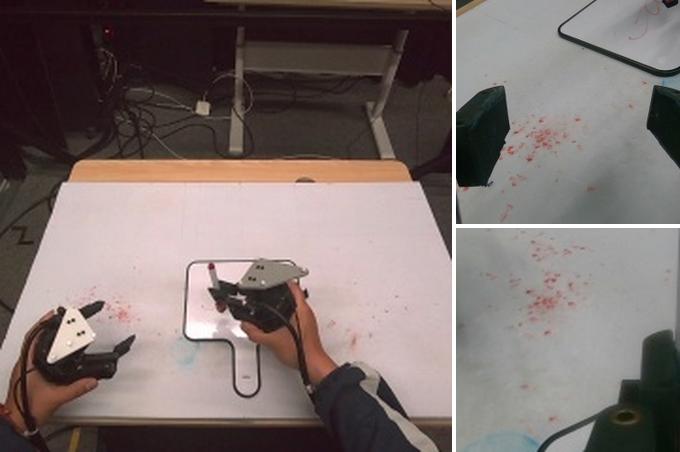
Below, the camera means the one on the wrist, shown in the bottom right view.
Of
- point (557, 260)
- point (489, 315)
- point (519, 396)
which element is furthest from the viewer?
point (557, 260)

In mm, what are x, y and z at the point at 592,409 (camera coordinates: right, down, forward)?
(13, 37, 190)

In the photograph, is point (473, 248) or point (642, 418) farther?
point (473, 248)

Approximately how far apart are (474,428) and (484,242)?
0.650ft

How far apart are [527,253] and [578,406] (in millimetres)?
171

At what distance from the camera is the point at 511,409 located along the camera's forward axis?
0.656 feet

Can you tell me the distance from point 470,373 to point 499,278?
98 mm

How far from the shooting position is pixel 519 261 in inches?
12.27

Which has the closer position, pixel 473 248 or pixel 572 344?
pixel 572 344

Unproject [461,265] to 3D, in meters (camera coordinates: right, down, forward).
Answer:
(-0.081, -0.060, 0.318)

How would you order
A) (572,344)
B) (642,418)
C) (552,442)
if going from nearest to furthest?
(642,418), (552,442), (572,344)

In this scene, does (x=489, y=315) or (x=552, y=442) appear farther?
(x=489, y=315)

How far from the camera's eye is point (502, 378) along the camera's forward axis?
0.218 metres

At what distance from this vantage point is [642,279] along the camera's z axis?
272 millimetres

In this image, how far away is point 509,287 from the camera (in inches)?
11.22

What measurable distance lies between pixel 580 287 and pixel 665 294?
6.4cm

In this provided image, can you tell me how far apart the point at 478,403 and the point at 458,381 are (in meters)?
0.022

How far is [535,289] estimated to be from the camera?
280 millimetres

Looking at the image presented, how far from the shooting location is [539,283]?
0.286 metres

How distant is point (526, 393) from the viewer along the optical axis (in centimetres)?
20.6

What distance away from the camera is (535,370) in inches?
8.58

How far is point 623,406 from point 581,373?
0.448ft

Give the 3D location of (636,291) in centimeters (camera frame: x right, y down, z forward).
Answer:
(5.0, -3.6, 26.2)
